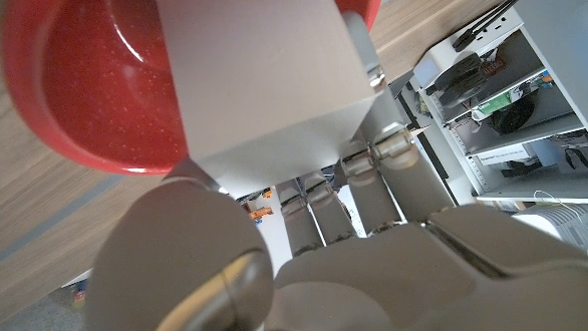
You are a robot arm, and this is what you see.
[INFO] measured depth of pixel (79, 252): 37.7 centimetres.
[INFO] viewer distance to pixel (281, 234): 219.5 centimetres.
[INFO] measured depth of pixel (54, 161): 16.8 centimetres.
[INFO] distance from camera to pixel (490, 76): 174.8 centimetres.
[INFO] range to pixel (52, 156): 16.4 centimetres.
[INFO] estimated 3D distance, pixel (79, 252) to pixel (52, 156): 32.8 centimetres.
[INFO] pixel (30, 318) depth (from camera): 70.0 centimetres.
[INFO] viewer distance to pixel (428, 192): 8.6 centimetres.
